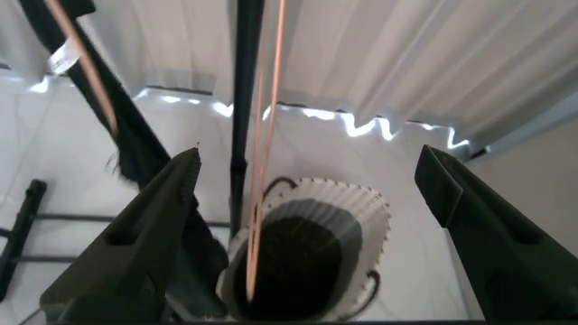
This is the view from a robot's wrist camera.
- the depth at pixel (x=544, y=96)? [centimetres] Round it.
- roughly 114 cm
- What distance is pixel (x=63, y=255) from the camera at? [centimetres] Round it.
- roughly 98 cm
- From where the camera sits, does pixel (x=374, y=32) lie nearer than pixel (x=515, y=97)?
- yes
